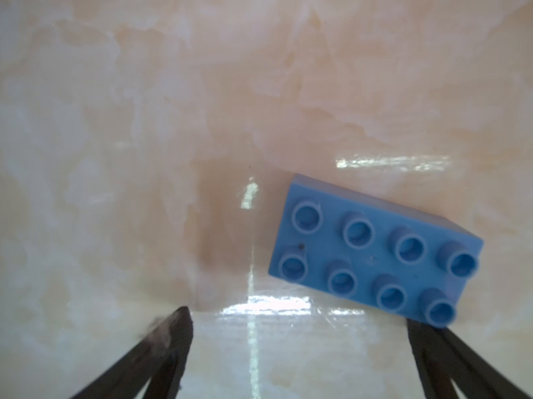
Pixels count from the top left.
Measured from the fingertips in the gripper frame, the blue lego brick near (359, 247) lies 1.9 centimeters to the right, 4.4 centimeters up and 0.7 centimeters back.
